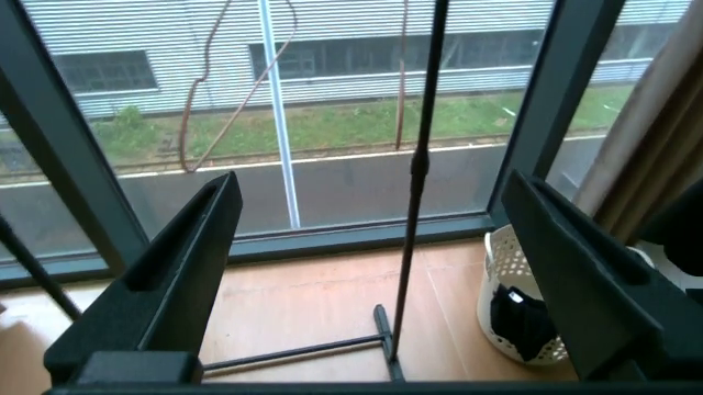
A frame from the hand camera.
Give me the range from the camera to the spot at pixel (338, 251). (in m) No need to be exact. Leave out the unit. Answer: 1.05
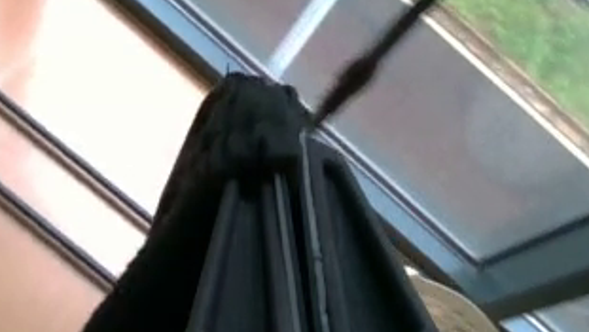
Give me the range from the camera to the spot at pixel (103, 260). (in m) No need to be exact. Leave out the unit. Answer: 1.22
